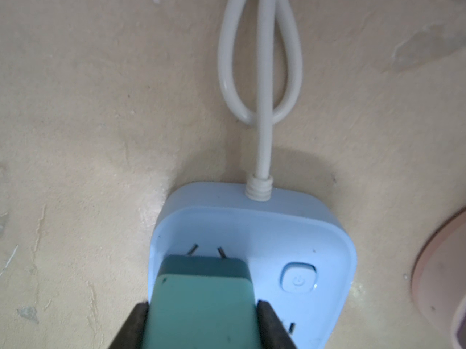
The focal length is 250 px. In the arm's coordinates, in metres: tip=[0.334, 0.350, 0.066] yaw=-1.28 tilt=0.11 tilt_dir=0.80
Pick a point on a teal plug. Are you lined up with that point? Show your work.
Teal plug: pixel (201, 343)
Going straight down, the gripper lands at: (201, 321)
Offset right in the picture: about 0.000 m
Offset up in the picture: about 0.011 m (measured in the arm's xy plane; from this camera angle, the point appears below the landing spot)
Picture right, in the arm's axes = (cos(yaw), sin(yaw)) = (cos(-1.28), sin(-1.28)) = (0.287, -0.958)
Picture up, in the arm's axes = (-sin(yaw), cos(yaw)) = (0.958, 0.287)
Move = offset right * picture right + offset up * picture up = 0.000 * (0.287, -0.958) + 0.011 * (0.958, 0.287) = (0.011, 0.003) m
Target = tip + move = (0.334, 0.350) + (0.011, 0.003) = (0.345, 0.353) m
Length of the move = sqrt(0.011^2 + 0.003^2) = 0.011 m
Lined up (within 0.02 m)? 0.011 < 0.02, so yes
